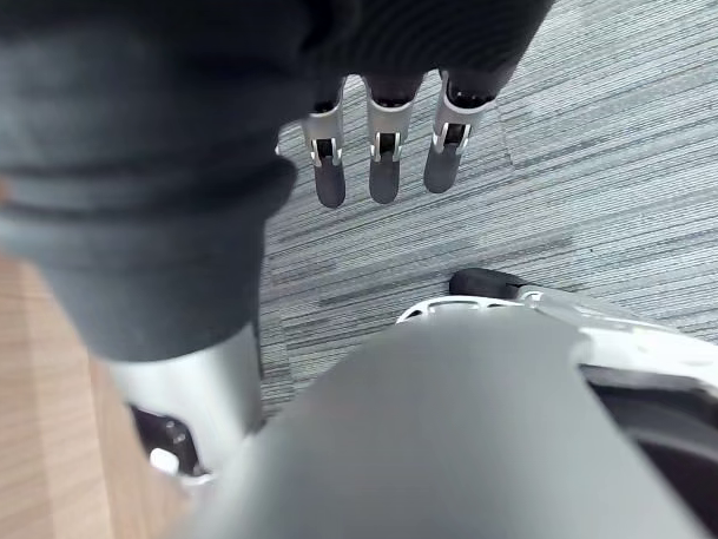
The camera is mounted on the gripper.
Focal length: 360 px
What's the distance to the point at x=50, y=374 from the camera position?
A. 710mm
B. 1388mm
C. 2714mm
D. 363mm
A
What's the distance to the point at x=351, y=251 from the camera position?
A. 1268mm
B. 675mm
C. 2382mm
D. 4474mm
B
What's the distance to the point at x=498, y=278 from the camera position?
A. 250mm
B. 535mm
B
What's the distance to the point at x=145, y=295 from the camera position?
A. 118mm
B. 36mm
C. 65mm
C
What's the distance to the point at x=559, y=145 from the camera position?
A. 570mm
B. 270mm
A
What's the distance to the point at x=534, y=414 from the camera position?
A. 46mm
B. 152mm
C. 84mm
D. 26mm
C
